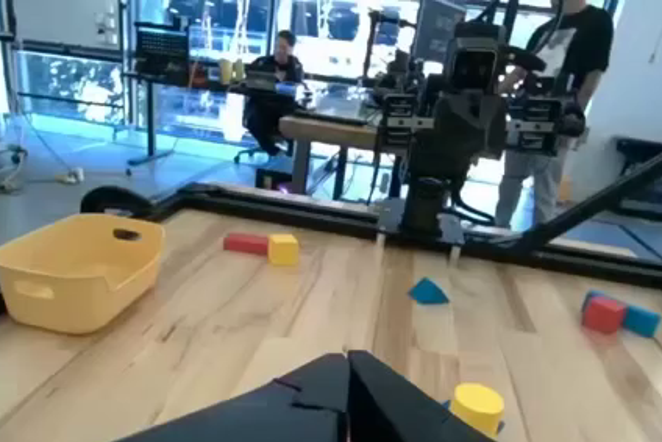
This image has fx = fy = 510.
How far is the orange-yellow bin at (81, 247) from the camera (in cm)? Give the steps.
Physical span ≈ 16.2 cm
Edges: (7, 303), (163, 241)
Span in the image = √((163 - 7)² + (303 - 241)²) = 168 px
Distance from the camera = focal length · physical span / span in the image = 510 · 16.2 / 168 = 49.2 cm
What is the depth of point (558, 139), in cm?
53.9
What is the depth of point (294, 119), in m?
2.12
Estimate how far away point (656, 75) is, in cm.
400.1
